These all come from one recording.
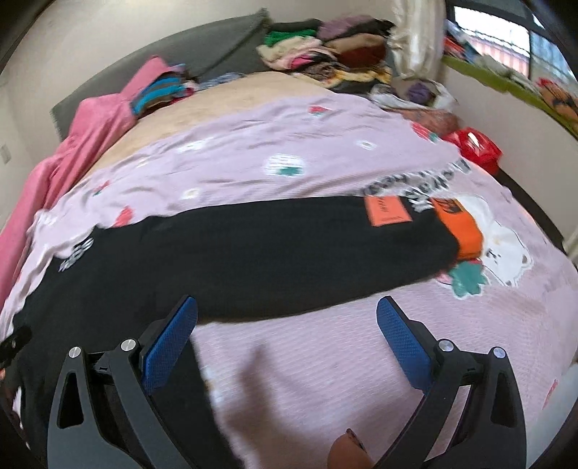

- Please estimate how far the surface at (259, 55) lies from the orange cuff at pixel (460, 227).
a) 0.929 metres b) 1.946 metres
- b) 1.946 metres
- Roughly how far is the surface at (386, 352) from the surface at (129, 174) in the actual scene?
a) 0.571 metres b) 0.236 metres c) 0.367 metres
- a) 0.571 metres
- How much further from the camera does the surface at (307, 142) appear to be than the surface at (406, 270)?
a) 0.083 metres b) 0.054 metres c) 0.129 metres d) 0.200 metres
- d) 0.200 metres
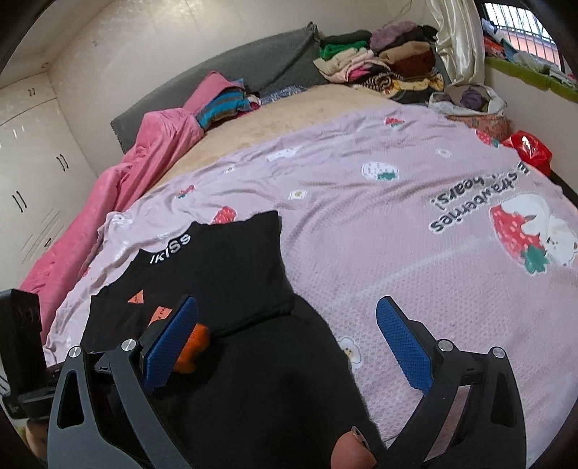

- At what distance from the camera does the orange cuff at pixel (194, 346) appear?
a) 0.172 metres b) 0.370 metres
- a) 0.172 metres
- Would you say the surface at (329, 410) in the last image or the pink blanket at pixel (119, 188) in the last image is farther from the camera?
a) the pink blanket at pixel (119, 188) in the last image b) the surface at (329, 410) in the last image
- a) the pink blanket at pixel (119, 188) in the last image
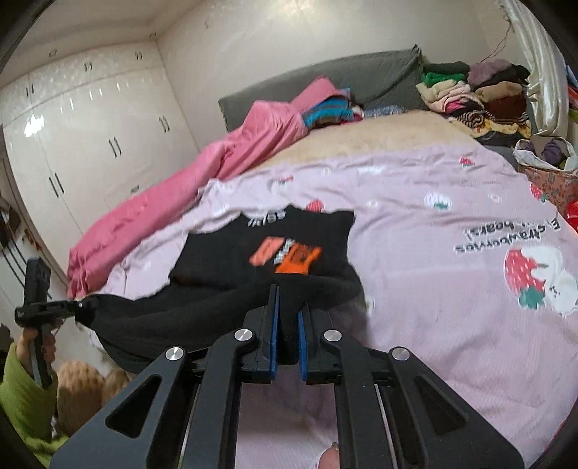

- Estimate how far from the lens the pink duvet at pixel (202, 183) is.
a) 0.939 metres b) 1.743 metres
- a) 0.939 metres
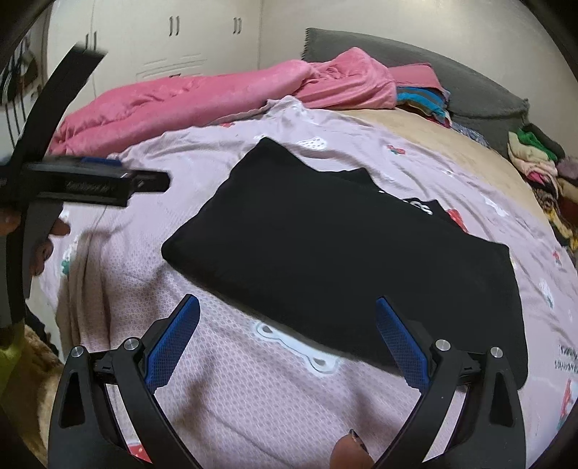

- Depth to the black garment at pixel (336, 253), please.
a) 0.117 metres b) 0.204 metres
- b) 0.204 metres
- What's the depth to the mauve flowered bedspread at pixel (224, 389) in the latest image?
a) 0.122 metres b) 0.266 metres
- a) 0.122 metres
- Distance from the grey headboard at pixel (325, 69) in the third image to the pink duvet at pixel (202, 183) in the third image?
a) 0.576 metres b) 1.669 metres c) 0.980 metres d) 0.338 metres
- b) 1.669 metres
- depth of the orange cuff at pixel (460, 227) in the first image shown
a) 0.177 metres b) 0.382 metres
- a) 0.177 metres
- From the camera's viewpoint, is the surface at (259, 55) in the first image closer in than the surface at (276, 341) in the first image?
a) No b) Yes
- a) No
